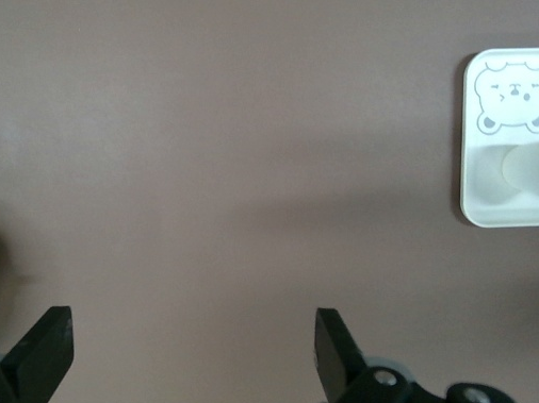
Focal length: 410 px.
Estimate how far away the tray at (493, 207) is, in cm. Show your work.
Real span ≈ 22.3 cm
Opposite edges: (508, 49), (508, 227)
Span in the image = 227 − 49 = 178 px
Depth = focal length × real span ÷ span in the image = 410 × 22.3 ÷ 178 = 51.4 cm
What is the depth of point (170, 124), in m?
0.513
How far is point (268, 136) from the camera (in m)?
0.516
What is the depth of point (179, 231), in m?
0.525
